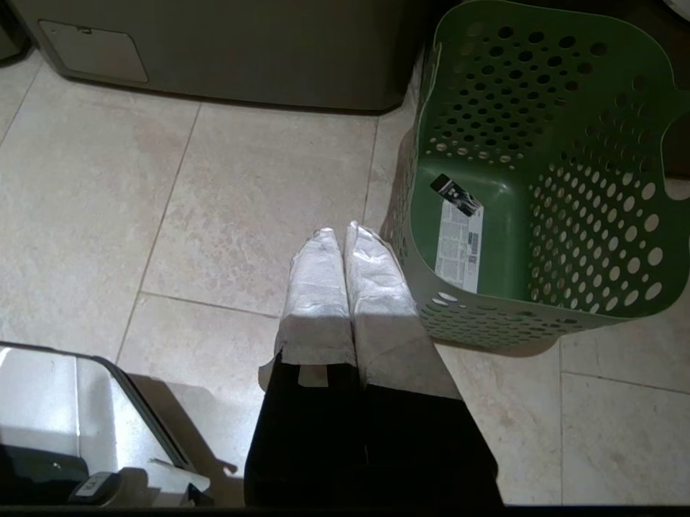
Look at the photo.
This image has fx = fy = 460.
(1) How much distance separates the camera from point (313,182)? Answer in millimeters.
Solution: 826 millimeters
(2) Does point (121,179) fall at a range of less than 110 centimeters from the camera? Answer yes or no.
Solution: yes
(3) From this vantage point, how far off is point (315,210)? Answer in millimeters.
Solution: 805 millimeters
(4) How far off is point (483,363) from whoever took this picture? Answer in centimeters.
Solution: 73.7 centimeters
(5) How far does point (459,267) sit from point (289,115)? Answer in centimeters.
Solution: 41.9 centimeters
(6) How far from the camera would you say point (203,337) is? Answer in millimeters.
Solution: 702 millimeters
